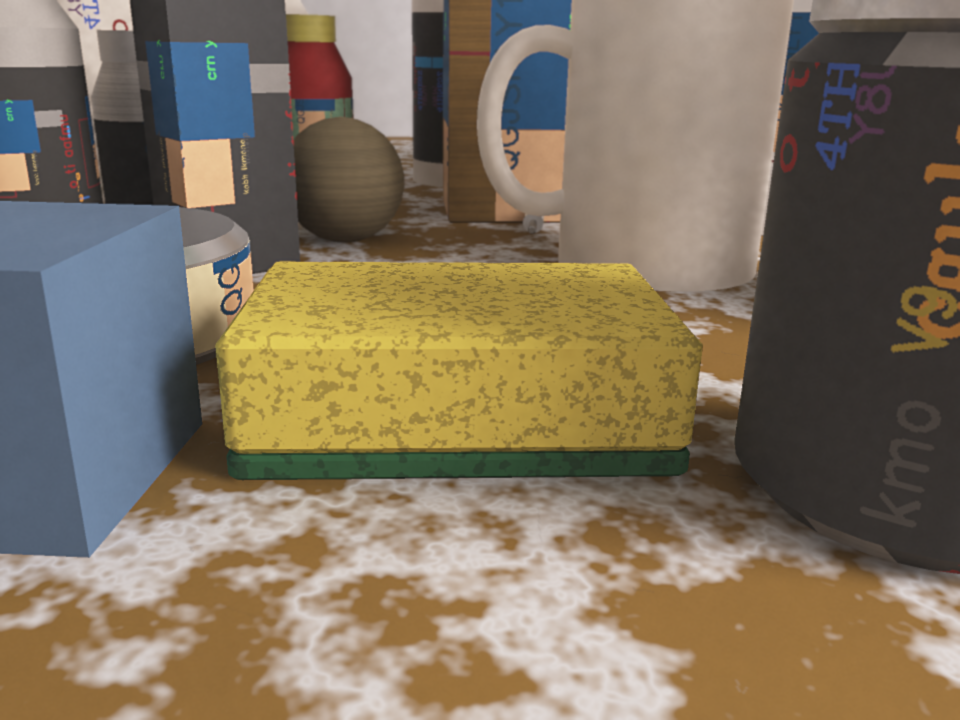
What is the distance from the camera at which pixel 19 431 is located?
0.479 feet

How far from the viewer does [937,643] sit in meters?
0.137

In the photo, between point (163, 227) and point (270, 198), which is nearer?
point (163, 227)

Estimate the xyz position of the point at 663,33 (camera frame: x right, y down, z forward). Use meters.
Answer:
(0.065, -0.116, 0.298)

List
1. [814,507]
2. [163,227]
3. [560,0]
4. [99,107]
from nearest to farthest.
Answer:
[814,507] → [163,227] → [99,107] → [560,0]

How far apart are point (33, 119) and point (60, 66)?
0.88 inches

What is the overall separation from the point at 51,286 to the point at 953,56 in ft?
0.481

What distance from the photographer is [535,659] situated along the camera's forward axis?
0.131 m

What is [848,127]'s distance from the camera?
0.140 m

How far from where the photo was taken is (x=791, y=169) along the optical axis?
0.156 m

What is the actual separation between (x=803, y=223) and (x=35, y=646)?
148 mm

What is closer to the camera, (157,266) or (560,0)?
(157,266)

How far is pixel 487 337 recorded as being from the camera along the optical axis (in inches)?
6.89

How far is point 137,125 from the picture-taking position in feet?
1.210

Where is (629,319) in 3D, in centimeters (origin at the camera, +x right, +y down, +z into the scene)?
(3.3, -0.9, 18.8)

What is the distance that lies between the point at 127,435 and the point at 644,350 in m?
0.107

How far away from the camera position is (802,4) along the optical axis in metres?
0.388
